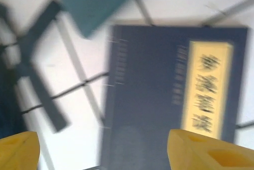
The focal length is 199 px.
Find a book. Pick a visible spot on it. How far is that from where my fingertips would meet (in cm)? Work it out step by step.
Where the fingertips would meet: at (102, 140), depth ≈ 9.3 cm
Book: at (163, 105), depth ≈ 20.0 cm
Ahead = object depth - fingertip depth = 20.0 - 9.3 = 10.7 cm
Right of the fingertips ≈ 6.4 cm
Down from the fingertips ≈ 0.4 cm
Total distance = sqrt(ahead^2 + right^2 + down^2) = sqrt(10.7^2 + 6.4^2 + 0.4^2) = 12.5 cm
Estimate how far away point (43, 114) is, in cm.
27.3
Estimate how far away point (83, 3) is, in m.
0.22
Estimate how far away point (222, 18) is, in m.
0.18
